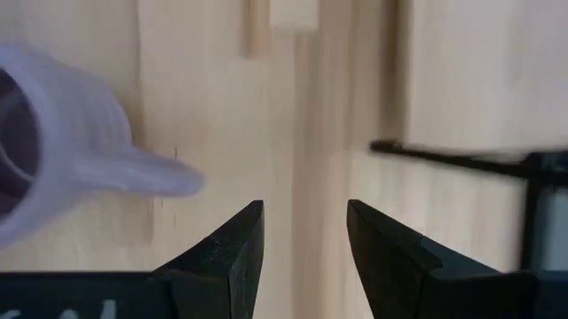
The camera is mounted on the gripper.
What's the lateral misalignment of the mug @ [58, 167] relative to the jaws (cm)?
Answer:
Left by 9.6 centimeters
